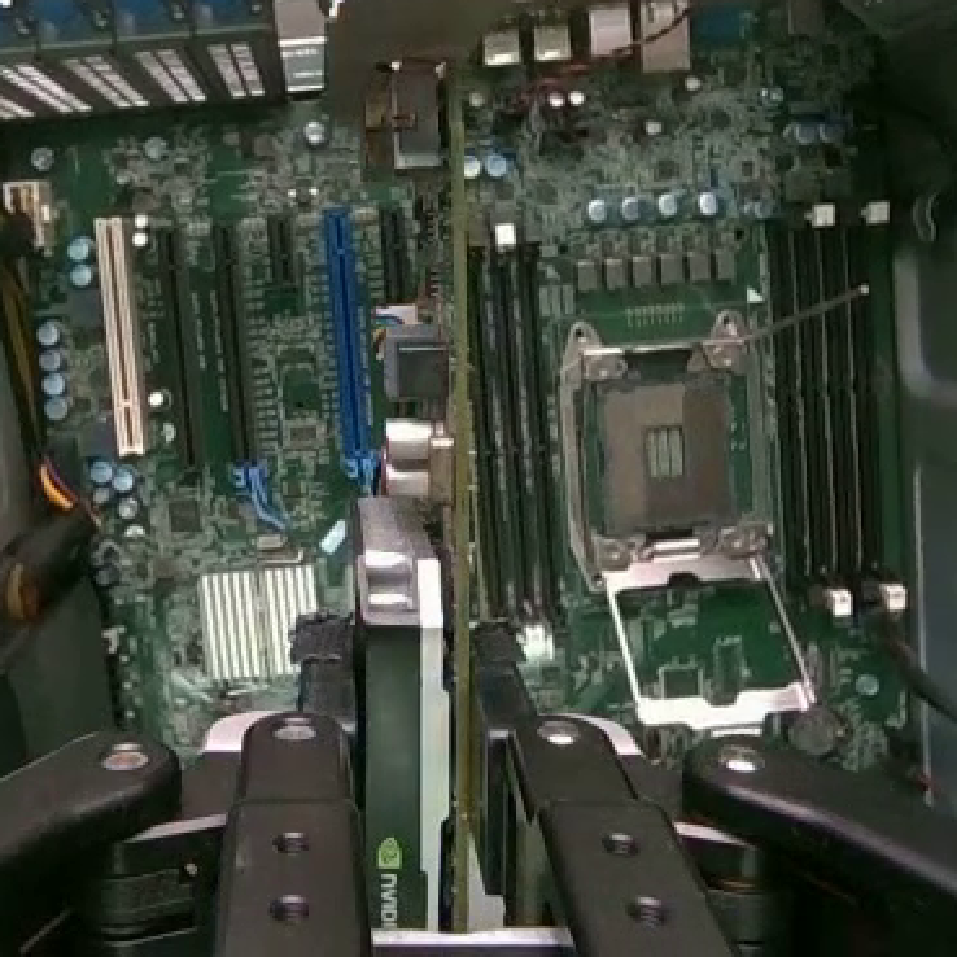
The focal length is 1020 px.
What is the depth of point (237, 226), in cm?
37.8
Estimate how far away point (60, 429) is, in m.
0.379
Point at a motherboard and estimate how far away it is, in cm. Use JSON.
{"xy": [670, 296], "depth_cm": 38.3}
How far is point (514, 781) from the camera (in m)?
0.104
